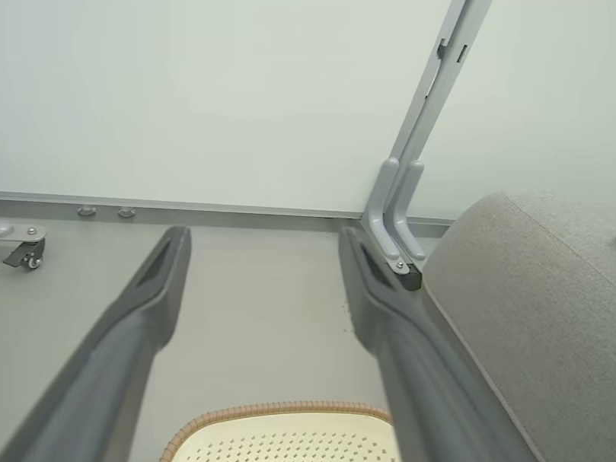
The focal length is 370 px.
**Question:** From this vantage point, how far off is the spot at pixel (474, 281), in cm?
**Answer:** Measured from the camera, the spot at pixel (474, 281) is 62.5 cm away.

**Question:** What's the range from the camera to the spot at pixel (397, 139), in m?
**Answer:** Relative to the camera, the spot at pixel (397, 139) sits at a depth of 0.862 m.

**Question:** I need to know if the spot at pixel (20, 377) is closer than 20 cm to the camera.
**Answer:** no

